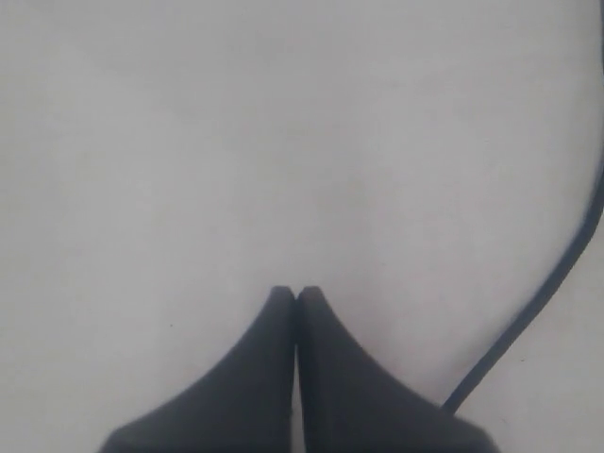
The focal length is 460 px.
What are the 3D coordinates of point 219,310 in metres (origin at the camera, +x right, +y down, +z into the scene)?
(-0.047, 0.061, 0.269)

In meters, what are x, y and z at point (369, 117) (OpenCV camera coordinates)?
(0.044, -0.057, 0.298)

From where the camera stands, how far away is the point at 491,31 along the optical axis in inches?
12.25

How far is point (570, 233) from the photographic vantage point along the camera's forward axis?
268mm

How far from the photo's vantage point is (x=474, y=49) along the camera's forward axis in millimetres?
308

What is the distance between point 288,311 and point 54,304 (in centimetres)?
22.9

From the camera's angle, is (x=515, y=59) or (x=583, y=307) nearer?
(x=583, y=307)

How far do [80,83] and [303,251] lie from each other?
0.191m

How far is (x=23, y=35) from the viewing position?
0.330m

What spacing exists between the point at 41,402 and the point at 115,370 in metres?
0.043

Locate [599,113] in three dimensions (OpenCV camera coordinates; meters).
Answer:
(0.183, -0.057, 0.288)

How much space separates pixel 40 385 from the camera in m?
0.263

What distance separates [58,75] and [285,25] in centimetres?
15.9

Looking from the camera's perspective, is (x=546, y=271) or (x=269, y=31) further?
(x=269, y=31)

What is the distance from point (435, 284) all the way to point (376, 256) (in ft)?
0.120

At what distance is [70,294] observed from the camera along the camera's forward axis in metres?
0.276

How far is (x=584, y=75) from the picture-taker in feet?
0.974

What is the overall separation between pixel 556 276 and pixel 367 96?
0.505 ft

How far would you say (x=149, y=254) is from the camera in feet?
0.922

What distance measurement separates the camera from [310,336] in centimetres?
9.1

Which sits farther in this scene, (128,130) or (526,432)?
(128,130)
